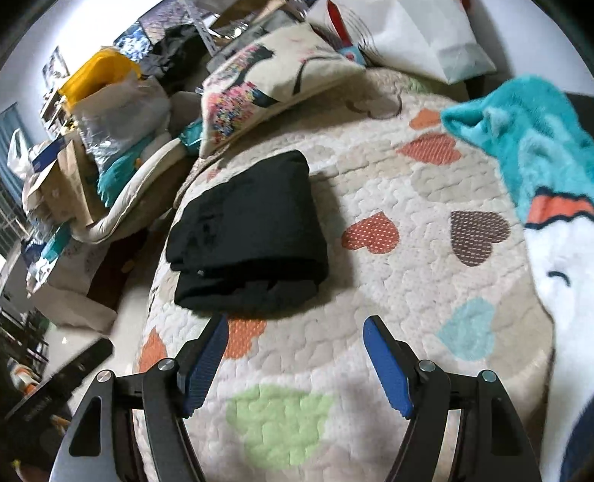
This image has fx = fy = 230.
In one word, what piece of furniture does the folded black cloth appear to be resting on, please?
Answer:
Bed
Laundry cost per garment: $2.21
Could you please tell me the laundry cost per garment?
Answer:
The laundry cost per garment is $2.21.
Tell me the distance from the viewpoint to the patterned pillow near (276, 74). Use mm. Format: JSON
Answer:
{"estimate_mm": 365}
how far is the patterned pillow near (276, 74) from the spot at pixel (354, 116) in real life
Use mm. Format: JSON
Answer:
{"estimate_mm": 176}
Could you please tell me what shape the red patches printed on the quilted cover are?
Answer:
Heart shapes
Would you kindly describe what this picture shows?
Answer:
A gripper with two blue-padded fingers is held above a quilted cover with a folded black cloth on it, with a floral pillow, a teal and white fluffy item and a cluttered pile of belongings nearby.
